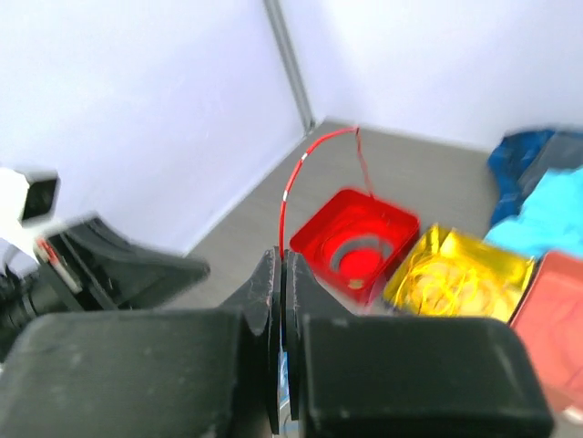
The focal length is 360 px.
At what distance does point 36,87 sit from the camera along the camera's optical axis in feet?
1.910

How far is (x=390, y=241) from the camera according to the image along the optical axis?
67.6 centimetres

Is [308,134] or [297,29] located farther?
[308,134]

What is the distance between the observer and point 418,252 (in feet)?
1.999

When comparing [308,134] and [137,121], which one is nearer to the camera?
[137,121]

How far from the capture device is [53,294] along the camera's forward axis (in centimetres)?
28.9

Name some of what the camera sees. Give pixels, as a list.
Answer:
- thin red cable [291, 182]

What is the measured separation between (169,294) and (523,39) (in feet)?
2.153

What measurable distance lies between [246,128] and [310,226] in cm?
36.1

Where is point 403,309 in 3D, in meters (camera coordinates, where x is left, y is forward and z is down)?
(-0.167, 0.541, 0.138)

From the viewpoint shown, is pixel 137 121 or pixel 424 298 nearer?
pixel 424 298

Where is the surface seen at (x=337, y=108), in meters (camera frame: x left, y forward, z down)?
(-0.122, 0.972, -0.301)

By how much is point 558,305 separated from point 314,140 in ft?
2.183

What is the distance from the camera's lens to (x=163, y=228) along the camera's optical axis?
33.21 inches

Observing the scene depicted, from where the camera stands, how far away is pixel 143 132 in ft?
2.406

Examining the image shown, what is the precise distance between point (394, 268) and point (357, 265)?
0.074 m

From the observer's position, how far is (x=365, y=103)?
35.25 inches

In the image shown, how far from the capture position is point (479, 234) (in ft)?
2.080
